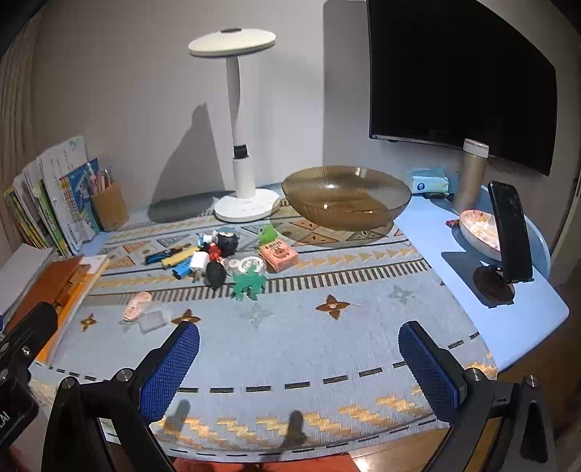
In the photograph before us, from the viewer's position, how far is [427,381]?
66 mm

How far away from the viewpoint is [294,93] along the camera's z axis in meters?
0.525

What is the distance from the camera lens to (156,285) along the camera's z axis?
1.150 ft

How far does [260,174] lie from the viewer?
0.633 meters

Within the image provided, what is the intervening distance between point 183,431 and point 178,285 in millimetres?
234

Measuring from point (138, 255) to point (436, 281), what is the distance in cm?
56.6

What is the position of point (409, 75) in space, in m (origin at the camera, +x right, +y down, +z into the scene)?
(0.271, -0.383, 0.413)

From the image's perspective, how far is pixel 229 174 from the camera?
0.623 metres

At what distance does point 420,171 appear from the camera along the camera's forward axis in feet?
1.944

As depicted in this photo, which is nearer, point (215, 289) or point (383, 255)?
point (215, 289)

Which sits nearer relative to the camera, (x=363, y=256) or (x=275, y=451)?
(x=275, y=451)

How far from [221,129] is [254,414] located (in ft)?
1.975

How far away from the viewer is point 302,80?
50.7cm

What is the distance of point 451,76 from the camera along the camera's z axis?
40.1cm

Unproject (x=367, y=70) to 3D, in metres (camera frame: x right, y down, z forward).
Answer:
(0.196, -0.443, 0.493)

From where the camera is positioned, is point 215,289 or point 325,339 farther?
point 215,289

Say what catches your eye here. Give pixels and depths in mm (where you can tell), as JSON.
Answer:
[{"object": "wall monitor", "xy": [457, 66]}, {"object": "stand", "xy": [493, 286], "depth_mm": 290}]

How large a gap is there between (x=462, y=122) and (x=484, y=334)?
1.805ft
